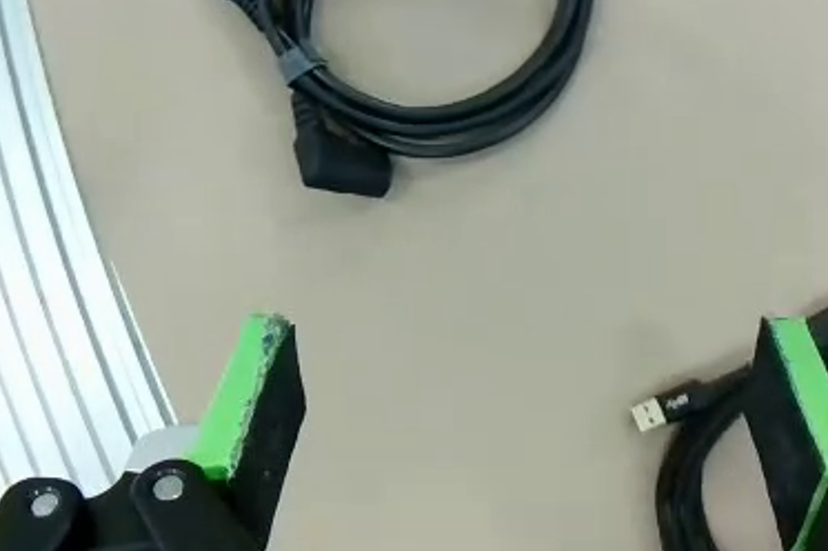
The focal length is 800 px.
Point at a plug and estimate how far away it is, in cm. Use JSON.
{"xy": [338, 165], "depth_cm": 34.3}
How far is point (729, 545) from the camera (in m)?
0.347
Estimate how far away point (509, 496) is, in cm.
35.1
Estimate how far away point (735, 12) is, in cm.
37.5
